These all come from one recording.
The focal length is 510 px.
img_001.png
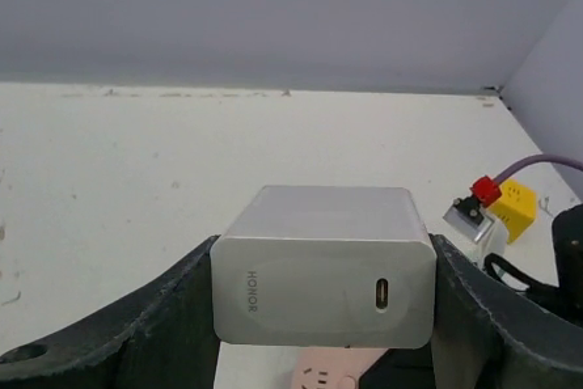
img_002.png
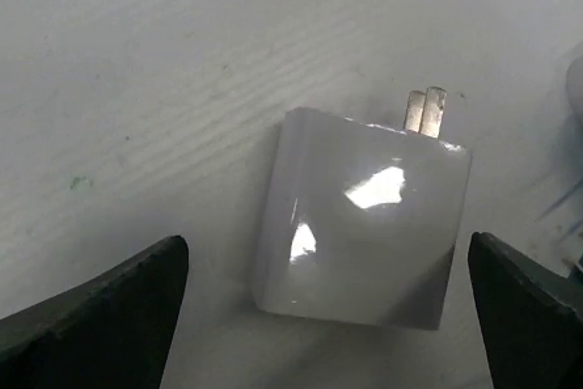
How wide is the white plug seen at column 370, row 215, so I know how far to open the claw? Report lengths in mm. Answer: Approximately 58 millimeters
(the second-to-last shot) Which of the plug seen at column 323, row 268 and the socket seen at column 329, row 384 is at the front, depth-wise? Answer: The plug
